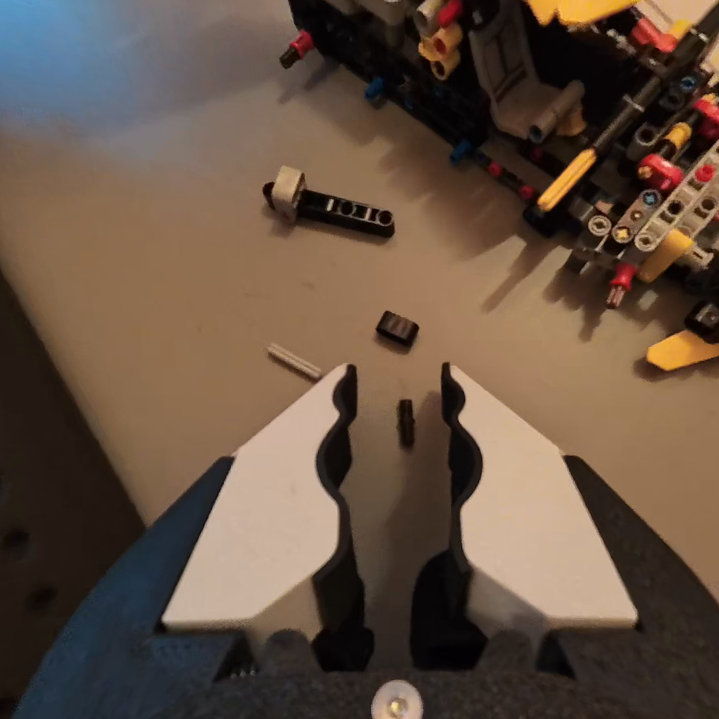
real distance pixel (502, 332) to pixel (596, 319) (millimeters)	37
camera range to pixel (702, 446) (millimeters)	140
true distance pixel (511, 544) to pixel (702, 446) (millimeters)	123
